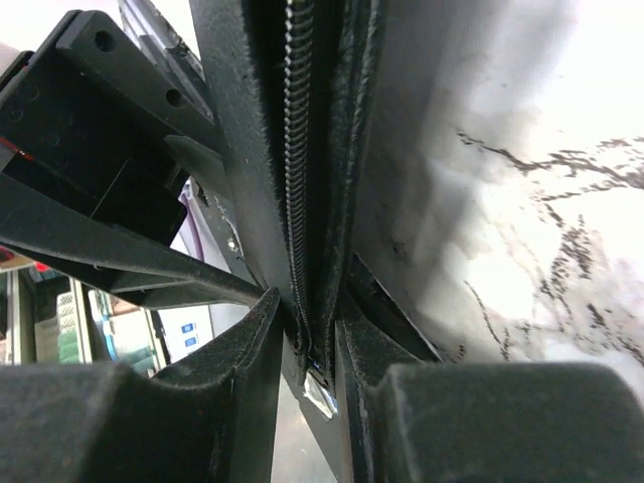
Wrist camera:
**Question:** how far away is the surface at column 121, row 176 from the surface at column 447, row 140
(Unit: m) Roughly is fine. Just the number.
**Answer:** 0.15

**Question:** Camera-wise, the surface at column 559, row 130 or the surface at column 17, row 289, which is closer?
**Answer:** surface at column 559, row 130

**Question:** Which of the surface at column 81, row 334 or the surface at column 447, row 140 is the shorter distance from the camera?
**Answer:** surface at column 447, row 140

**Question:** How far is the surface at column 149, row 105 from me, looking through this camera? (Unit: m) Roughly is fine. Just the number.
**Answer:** 0.16

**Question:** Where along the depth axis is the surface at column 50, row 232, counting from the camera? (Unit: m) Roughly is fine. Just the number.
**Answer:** 0.14

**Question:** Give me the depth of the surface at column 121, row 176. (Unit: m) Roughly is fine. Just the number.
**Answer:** 0.18

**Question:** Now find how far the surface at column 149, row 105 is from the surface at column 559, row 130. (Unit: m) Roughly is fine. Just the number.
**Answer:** 0.15

